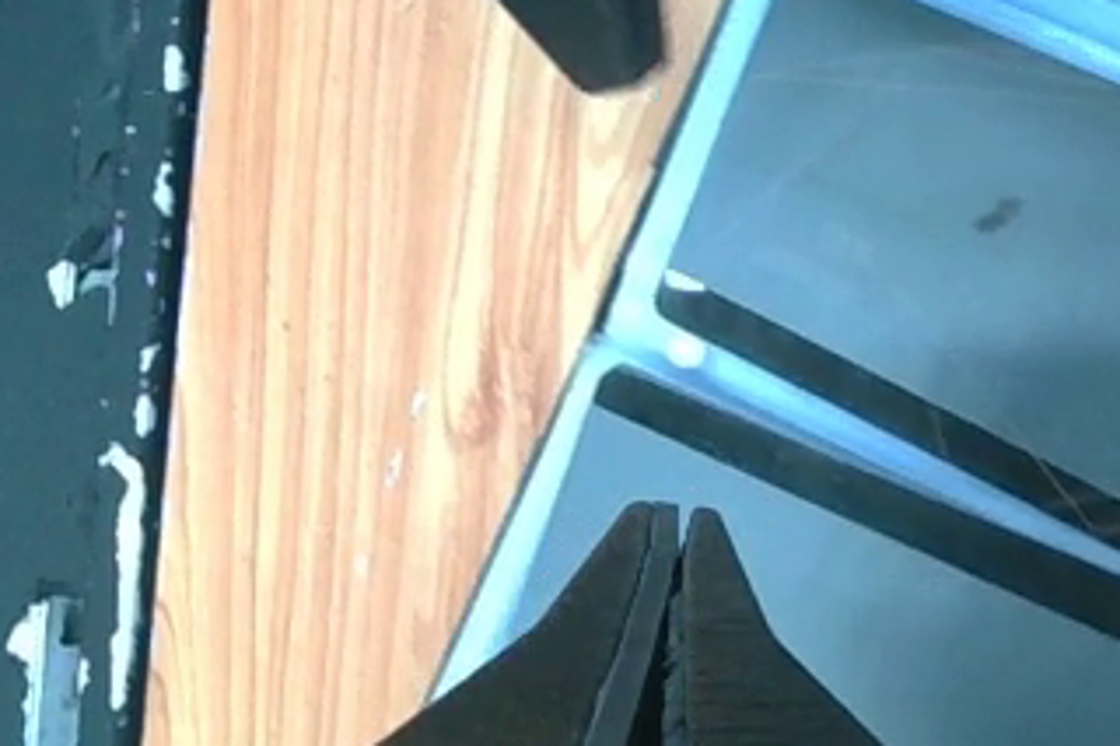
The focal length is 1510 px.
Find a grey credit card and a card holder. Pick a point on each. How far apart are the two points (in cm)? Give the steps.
Grey credit card: pixel (999, 250), depth ~ 19.5 cm
Card holder: pixel (1079, 176), depth ~ 19.1 cm
Difference across the image ~ 1.3 cm
Depth difference = 19.5 - 19.1 = 0.4 cm
Total distance = sqrt(difference across the image**2 + depth difference**2) = sqrt(1.3**2 + 0.4**2) = 1.4 cm
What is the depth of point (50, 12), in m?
0.26
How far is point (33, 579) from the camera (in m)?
0.26
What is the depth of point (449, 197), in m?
0.23
